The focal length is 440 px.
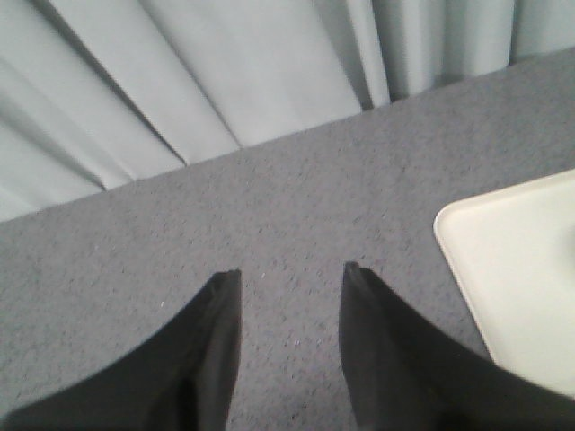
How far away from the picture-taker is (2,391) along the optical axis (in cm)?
53.2

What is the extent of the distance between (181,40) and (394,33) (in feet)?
0.901

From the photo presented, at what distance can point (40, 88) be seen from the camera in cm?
53.2

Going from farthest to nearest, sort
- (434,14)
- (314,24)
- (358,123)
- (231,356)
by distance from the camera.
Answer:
(358,123)
(434,14)
(314,24)
(231,356)

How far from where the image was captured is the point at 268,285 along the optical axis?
20.42 inches

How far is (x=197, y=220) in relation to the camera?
60.8 cm

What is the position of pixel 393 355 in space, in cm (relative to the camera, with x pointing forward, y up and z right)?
(7.9, -2.8, 1.9)

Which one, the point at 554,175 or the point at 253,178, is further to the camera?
the point at 253,178

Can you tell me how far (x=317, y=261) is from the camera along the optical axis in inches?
20.43

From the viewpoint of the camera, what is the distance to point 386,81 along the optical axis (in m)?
0.639

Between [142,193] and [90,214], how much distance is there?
0.282 feet

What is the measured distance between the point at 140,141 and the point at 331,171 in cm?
27.3

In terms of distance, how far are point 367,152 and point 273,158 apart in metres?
0.136

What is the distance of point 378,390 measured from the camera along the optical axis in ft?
0.285

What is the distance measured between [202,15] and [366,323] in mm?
494

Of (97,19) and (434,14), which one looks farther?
(434,14)

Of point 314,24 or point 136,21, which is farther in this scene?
point 314,24

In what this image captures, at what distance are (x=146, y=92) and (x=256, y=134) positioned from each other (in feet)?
0.563

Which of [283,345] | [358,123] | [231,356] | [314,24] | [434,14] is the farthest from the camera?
[358,123]

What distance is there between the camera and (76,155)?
0.642 metres

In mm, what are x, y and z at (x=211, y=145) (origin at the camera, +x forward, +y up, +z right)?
(653, 75, -114)

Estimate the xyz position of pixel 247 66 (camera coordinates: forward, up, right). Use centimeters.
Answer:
(56.9, 16.6, -5.2)

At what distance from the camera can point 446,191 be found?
0.524 metres
